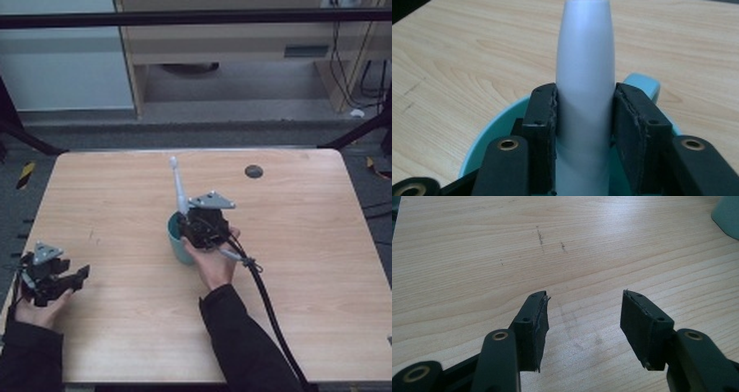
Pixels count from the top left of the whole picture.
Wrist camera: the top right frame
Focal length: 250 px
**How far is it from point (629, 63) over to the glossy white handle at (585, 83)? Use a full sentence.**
The distance separating point (629, 63) and the glossy white handle at (585, 83) is roughly 7.6 inches.

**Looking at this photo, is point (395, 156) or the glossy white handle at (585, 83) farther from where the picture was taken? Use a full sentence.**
As for point (395, 156) and the glossy white handle at (585, 83), the farther away is point (395, 156).

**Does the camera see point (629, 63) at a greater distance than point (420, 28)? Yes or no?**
No

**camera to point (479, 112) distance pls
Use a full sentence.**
The distance from the camera to point (479, 112) comes out to 9.7 inches.

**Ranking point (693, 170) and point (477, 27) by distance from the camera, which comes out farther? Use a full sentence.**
Comparing how far point (693, 170) and point (477, 27) are from the camera, the farther is point (477, 27).

